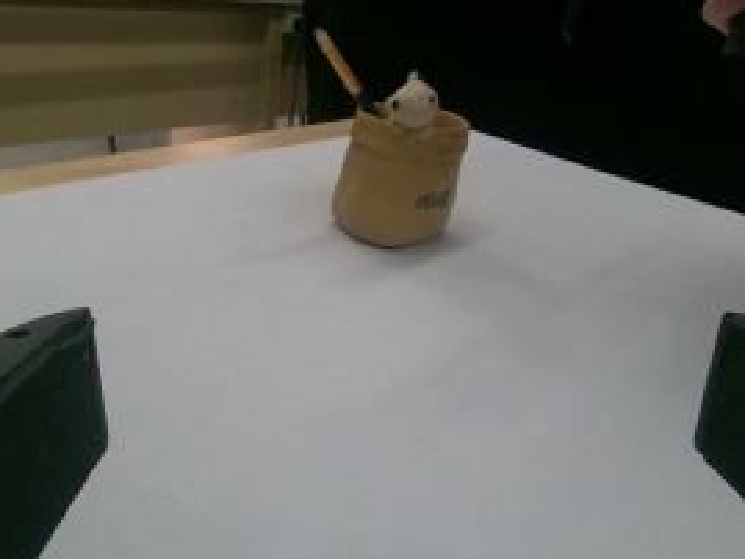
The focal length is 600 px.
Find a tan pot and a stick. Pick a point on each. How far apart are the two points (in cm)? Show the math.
Tan pot: pixel (397, 192), depth ≈ 37.3 cm
Stick: pixel (344, 70), depth ≈ 36.3 cm
Offset across the image ≈ 7.9 cm
Depth offset = 37.3 - 36.3 = 1.0 cm
Straight-line distance = √(offset across the image² + depth offset²) = √(7.9² + 1.0²) = 8.0 cm
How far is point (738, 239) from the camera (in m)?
0.489
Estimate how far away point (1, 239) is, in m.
0.339
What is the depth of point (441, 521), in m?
0.208
